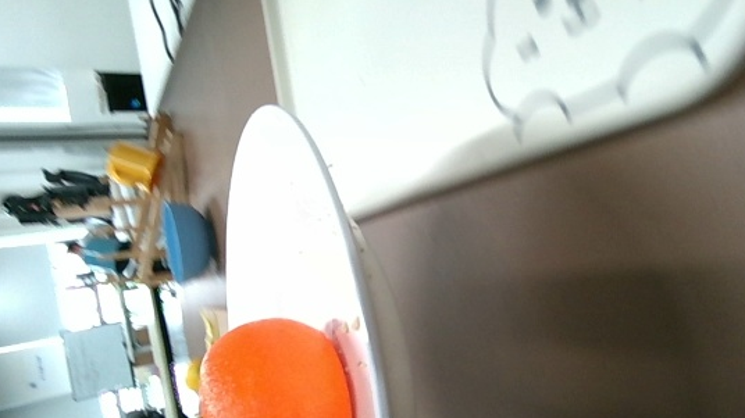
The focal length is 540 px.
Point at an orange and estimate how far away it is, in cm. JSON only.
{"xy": [275, 404], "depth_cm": 20.2}
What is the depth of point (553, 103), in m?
0.213
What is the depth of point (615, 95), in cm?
18.9
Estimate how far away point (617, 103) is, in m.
0.188
